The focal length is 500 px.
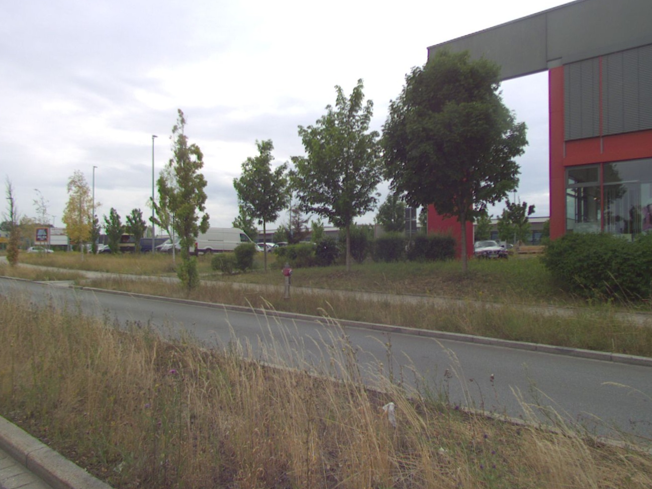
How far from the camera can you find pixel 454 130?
15.4 meters

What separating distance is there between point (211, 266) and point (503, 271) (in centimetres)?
1695

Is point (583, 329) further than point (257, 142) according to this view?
No

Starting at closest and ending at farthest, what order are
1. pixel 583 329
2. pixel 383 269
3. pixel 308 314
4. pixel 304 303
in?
pixel 583 329, pixel 308 314, pixel 304 303, pixel 383 269

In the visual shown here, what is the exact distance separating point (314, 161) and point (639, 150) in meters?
13.2

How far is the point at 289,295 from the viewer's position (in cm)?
1265

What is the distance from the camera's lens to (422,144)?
15622mm

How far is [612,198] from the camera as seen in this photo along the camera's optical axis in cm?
2887

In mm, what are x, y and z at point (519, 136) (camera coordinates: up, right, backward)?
(3505, 6418, -16597)

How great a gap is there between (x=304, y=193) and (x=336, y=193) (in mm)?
1381

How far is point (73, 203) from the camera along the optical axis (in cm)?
3863

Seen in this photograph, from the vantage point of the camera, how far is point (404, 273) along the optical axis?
782 inches

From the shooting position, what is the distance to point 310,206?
20.7 meters

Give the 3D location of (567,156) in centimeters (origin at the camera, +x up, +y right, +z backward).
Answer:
(380, 1072, -2229)

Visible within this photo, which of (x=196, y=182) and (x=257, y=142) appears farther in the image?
(x=257, y=142)

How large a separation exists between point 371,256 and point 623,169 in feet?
45.0

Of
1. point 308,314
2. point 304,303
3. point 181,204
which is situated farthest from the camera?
point 181,204

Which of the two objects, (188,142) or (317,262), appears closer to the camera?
(188,142)

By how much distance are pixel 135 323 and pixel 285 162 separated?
16.0 meters

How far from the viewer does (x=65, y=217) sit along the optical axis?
37481 millimetres

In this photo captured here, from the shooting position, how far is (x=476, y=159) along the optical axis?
1622 centimetres

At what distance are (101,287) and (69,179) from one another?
24.6m

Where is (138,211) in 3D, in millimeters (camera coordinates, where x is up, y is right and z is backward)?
(2961, -17520, -45781)
